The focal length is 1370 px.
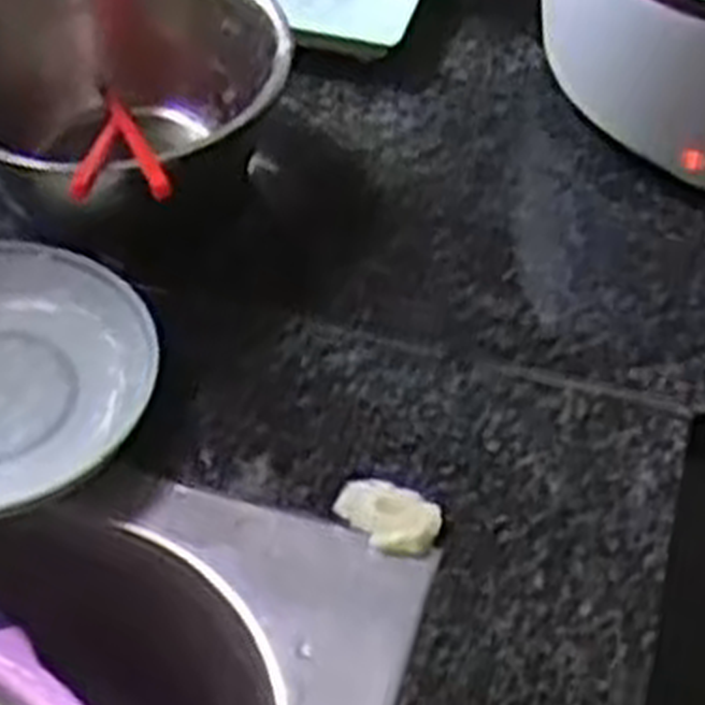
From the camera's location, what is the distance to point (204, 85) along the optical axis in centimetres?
72.7

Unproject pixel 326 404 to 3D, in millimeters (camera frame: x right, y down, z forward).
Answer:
(-12, 24, 645)

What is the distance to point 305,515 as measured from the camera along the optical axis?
23.04 inches

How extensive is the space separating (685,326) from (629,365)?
0.140ft

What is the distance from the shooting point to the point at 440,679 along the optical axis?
0.545 m

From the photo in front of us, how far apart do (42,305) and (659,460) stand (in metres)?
0.291

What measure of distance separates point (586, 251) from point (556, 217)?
0.092 feet

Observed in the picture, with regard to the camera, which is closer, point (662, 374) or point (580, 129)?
point (662, 374)

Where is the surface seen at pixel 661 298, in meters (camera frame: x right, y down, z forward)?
(0.154, -0.027, 0.680)

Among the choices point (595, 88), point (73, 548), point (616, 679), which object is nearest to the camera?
point (616, 679)

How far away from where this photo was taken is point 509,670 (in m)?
0.543

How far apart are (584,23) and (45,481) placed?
0.335 meters

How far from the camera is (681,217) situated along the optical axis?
0.713 meters

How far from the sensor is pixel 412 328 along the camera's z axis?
2.188ft

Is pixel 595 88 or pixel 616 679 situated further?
pixel 595 88

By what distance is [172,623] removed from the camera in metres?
0.631

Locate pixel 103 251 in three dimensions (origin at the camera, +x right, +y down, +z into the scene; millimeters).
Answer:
(-119, -49, 653)

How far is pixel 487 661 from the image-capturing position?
1.795 ft

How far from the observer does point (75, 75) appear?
0.715 meters

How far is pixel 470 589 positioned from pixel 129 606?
167mm

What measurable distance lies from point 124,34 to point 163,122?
5.2cm

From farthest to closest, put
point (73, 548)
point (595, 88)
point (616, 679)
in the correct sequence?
1. point (595, 88)
2. point (73, 548)
3. point (616, 679)

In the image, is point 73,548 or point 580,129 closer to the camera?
point 73,548
